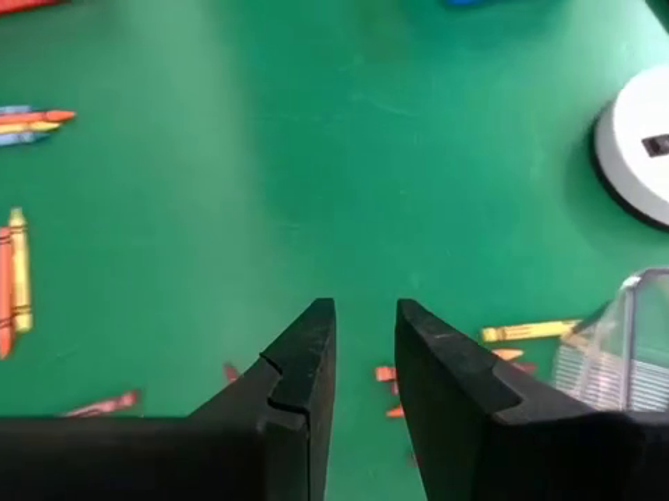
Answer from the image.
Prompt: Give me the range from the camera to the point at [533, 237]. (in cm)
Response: Roughly 31.7 cm

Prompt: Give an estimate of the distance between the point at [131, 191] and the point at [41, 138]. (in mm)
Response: Roughly 93 mm

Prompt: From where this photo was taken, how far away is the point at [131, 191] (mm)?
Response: Roughly 334 mm

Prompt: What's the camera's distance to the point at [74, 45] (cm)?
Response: Roughly 38.2 cm

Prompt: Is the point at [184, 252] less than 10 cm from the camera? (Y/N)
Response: N

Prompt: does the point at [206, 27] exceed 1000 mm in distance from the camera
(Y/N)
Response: N

